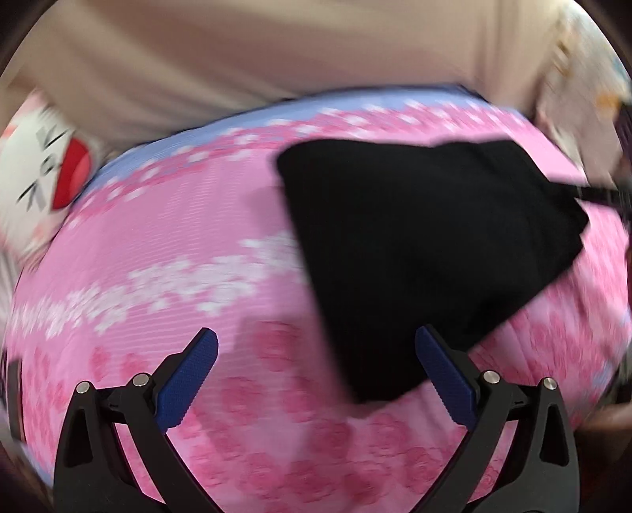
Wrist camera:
Does this frame include the pink flowered bedsheet? Yes or no?
=> yes
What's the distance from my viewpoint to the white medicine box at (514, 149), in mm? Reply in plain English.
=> I don't see any white medicine box in this image.
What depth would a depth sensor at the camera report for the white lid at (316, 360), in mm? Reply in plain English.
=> I don't see a white lid.
